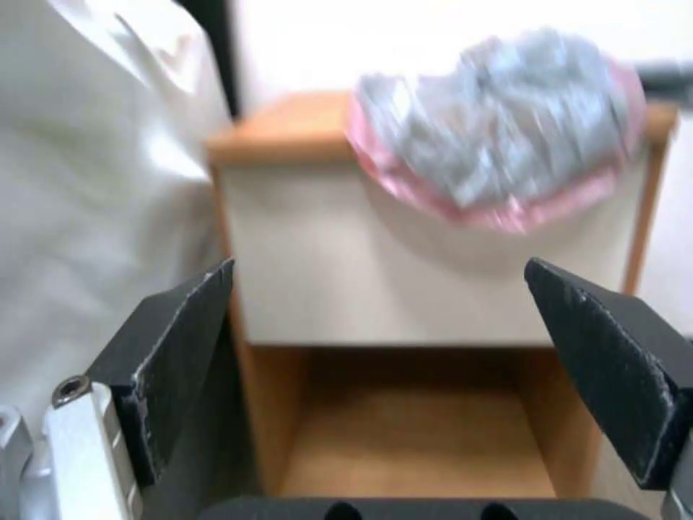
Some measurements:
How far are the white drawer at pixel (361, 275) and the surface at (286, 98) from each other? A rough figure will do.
Around 32 cm

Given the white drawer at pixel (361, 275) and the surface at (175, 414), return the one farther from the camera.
The white drawer at pixel (361, 275)

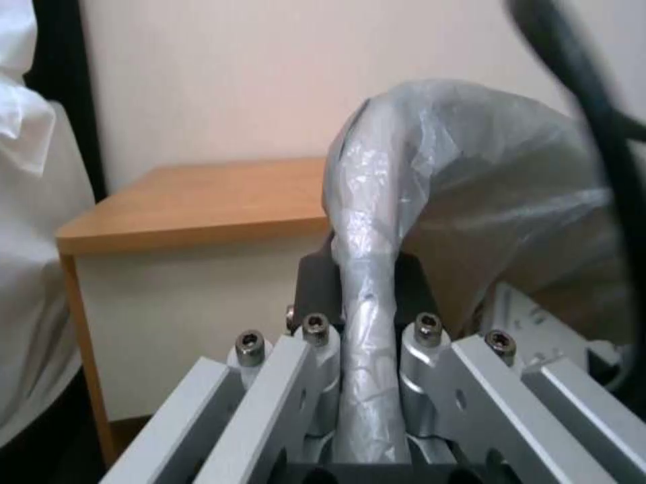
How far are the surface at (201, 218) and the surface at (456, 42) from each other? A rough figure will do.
Around 57 cm

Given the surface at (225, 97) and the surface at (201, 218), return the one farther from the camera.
The surface at (225, 97)

